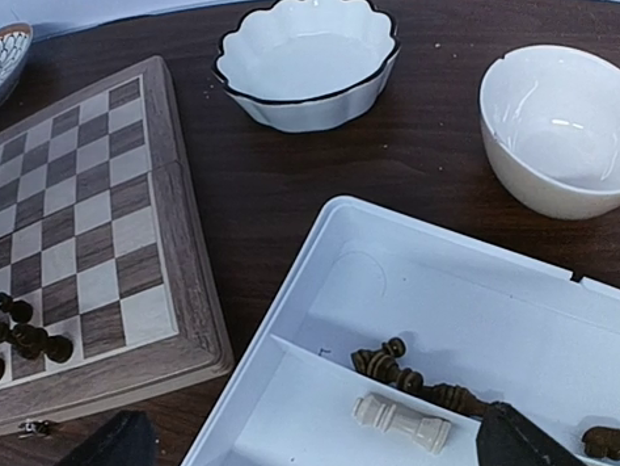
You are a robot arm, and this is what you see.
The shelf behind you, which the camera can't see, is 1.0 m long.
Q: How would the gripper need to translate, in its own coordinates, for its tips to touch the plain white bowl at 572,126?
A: 176 mm to the right, 28 mm up and 199 mm forward.
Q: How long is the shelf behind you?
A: The shelf behind me is 1.0 m long.
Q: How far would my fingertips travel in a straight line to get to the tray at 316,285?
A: 153 mm.
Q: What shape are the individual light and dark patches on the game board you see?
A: The patches on the board are square.
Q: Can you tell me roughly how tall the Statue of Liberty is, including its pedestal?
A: The Statue of Liberty is about 93 metres tall from the ground to the tip of its torch.
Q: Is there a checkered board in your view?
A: Yes, there is a checkered board on the left.
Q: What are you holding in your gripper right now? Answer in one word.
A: Nothing
